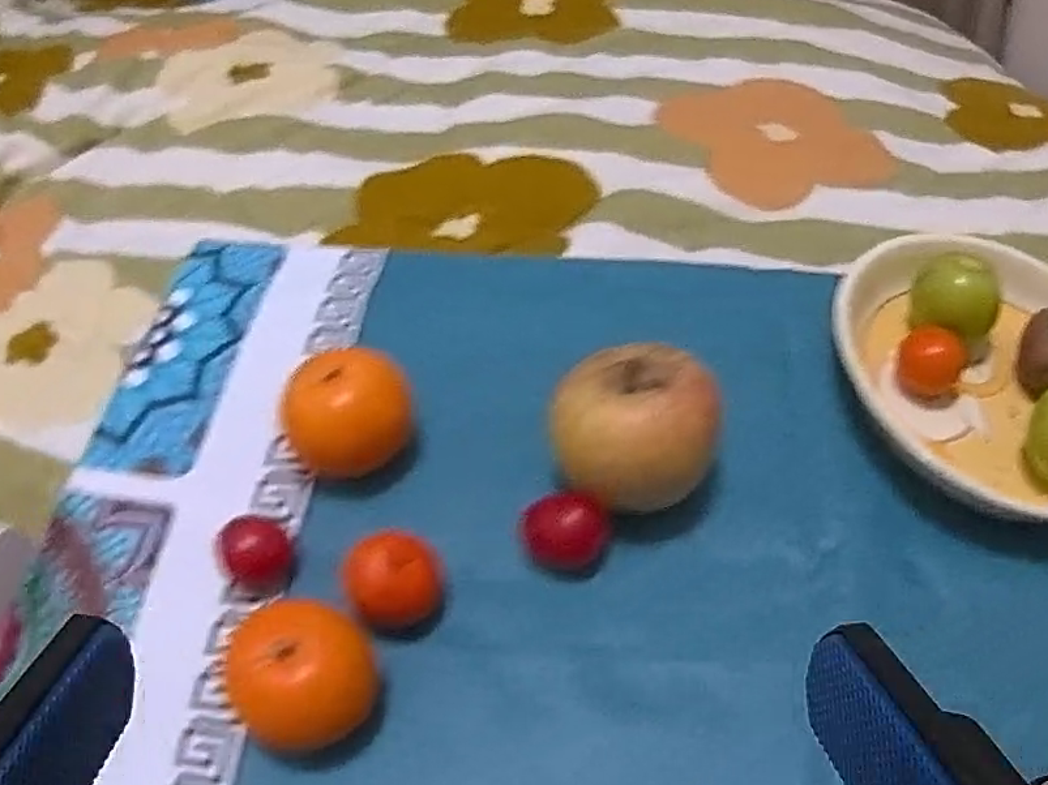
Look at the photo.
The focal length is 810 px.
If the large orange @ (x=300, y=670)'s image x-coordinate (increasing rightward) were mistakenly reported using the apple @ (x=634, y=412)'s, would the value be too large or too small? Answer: too large
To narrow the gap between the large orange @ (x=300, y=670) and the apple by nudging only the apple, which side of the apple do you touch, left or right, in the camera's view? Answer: right
